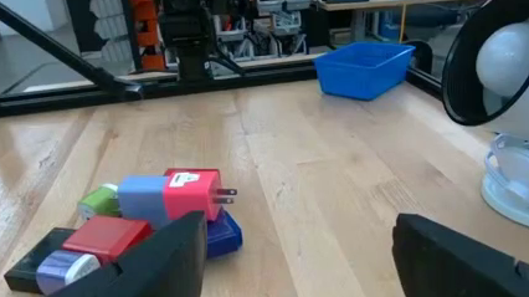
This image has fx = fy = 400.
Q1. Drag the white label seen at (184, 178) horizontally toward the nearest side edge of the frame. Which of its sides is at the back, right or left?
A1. Right.

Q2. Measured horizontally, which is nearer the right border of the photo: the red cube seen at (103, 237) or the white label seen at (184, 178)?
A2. The white label.

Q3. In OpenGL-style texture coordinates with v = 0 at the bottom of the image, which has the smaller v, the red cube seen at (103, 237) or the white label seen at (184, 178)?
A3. The red cube.

